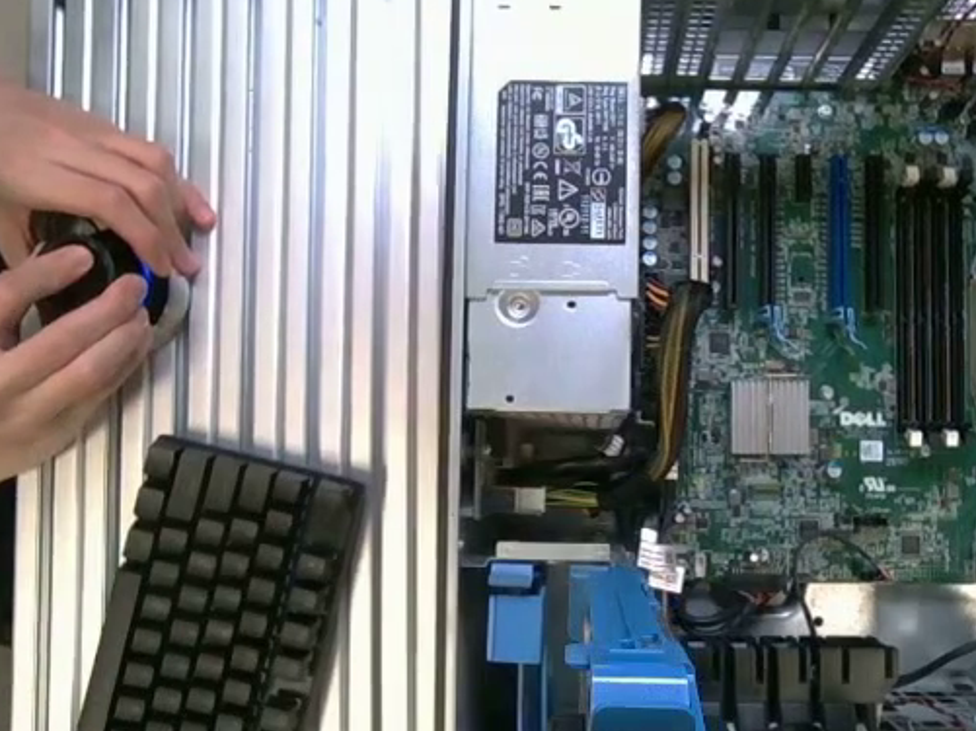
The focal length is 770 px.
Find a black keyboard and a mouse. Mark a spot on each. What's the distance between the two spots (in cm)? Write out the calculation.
Black keyboard: pixel (238, 542), depth ~ 42.2 cm
Mouse: pixel (57, 230), depth ~ 43.1 cm
Difference in the image plane ~ 20.7 cm
Depth difference = 43.1 - 42.2 = 0.9 cm
Distance = sqrt(difference in the image plane**2 + depth difference**2) = sqrt(20.7**2 + 0.9**2) = 20.7 cm
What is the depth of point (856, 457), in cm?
43.1
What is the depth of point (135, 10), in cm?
47.5
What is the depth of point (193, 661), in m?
0.422
